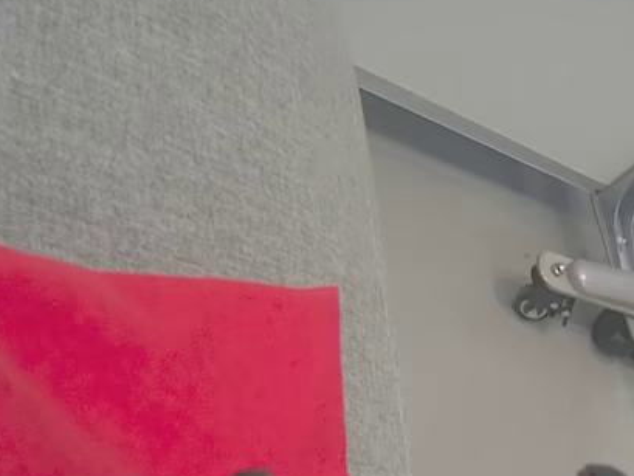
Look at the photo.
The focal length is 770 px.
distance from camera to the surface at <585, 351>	78.0 cm
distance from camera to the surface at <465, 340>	69.4 cm
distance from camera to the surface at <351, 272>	19.6 cm
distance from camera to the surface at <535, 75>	71.9 cm
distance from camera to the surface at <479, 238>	78.0 cm
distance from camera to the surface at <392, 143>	78.3 cm
